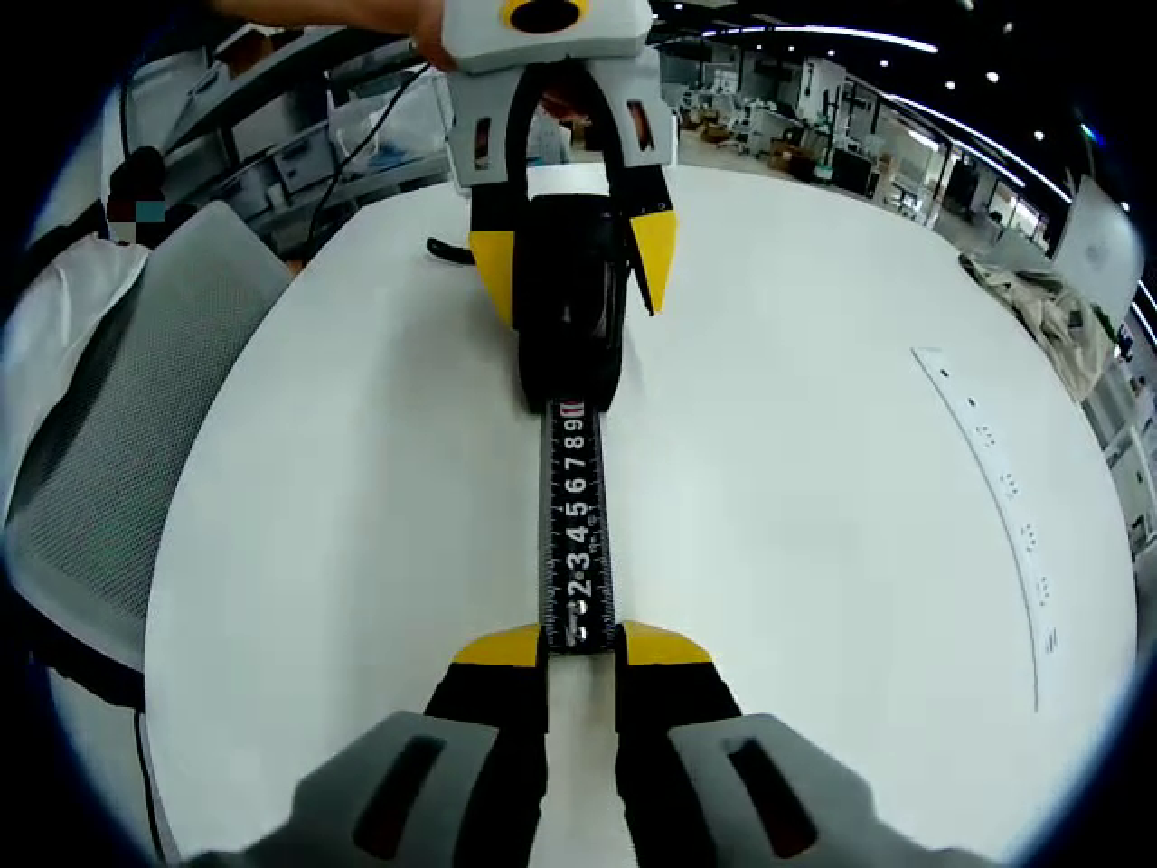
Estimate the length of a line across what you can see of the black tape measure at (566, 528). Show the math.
Real size: about 2.3 cm
Edge pixels: (541, 528), (606, 528)
Apparent size = 606 - 541 = 65 px
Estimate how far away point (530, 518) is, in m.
0.150
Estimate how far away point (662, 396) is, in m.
0.184
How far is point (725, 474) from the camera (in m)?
0.159
